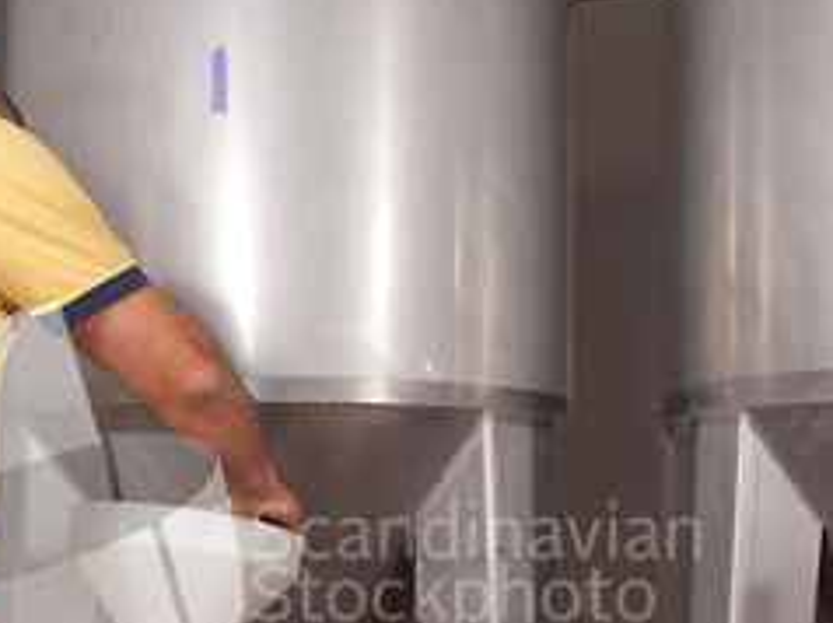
The white funnel near (x=180, y=575) is at a depth of 2.31 metres.
